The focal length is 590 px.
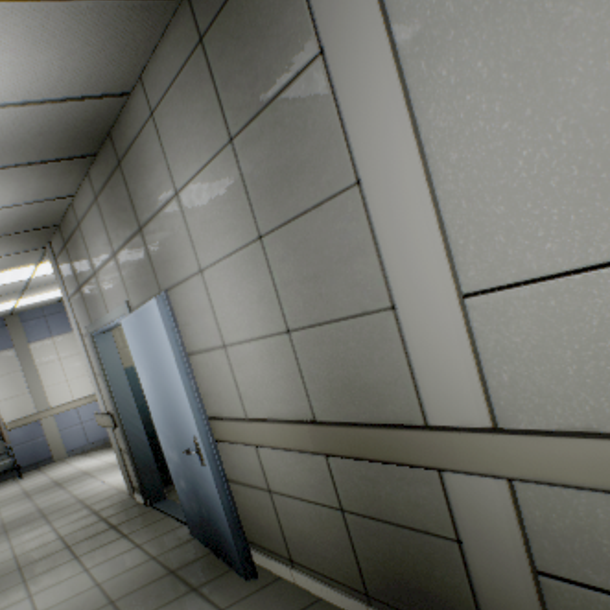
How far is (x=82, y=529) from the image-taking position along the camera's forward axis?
248 inches

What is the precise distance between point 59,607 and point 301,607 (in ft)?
7.27

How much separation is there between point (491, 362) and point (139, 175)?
9.66 feet

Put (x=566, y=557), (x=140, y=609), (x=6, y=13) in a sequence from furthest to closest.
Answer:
1. (x=140, y=609)
2. (x=6, y=13)
3. (x=566, y=557)

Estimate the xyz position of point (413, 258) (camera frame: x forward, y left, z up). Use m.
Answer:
(2.13, -0.37, 0.15)

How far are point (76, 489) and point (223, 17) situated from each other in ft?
25.7

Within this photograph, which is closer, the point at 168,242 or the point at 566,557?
the point at 566,557

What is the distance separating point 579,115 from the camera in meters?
1.59

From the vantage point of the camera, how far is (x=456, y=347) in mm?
2057

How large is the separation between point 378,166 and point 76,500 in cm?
745

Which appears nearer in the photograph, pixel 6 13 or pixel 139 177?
pixel 6 13

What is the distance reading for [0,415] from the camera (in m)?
11.8

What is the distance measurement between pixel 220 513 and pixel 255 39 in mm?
2885

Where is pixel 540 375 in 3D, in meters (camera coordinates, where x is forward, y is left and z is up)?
(1.84, -0.71, -0.23)

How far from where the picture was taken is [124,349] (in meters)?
7.26

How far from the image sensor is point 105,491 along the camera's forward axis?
7933 mm

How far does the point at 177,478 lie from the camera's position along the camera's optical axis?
486cm

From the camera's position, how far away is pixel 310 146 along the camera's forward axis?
98.0 inches

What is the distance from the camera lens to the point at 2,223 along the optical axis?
5.61 meters

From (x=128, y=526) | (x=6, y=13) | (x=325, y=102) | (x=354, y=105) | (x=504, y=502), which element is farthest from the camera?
(x=128, y=526)

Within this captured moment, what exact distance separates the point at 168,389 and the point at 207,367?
0.44 metres

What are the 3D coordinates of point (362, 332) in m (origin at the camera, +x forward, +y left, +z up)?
(2.50, -0.23, -0.13)

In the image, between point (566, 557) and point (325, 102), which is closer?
point (566, 557)
